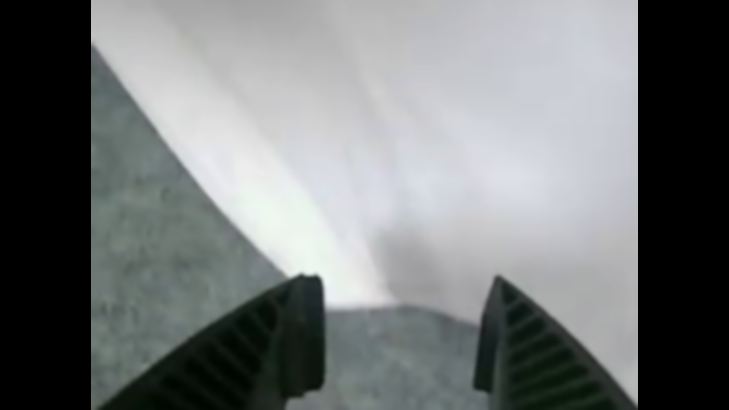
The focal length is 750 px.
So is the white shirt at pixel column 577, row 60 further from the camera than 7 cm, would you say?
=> Yes.
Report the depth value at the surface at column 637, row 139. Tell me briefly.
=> Depth: 15.3 cm.
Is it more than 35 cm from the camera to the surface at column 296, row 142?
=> No.
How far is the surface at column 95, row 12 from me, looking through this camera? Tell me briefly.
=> 14.8 cm or so.
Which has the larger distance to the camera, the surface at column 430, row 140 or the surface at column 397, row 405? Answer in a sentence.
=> The surface at column 397, row 405 is the more distant one.
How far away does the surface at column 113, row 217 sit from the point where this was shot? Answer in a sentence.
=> That's 17.3 cm.
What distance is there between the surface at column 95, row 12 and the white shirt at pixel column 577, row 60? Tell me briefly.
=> Roughly 9.5 cm in a straight line.
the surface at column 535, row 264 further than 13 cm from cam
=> Yes.
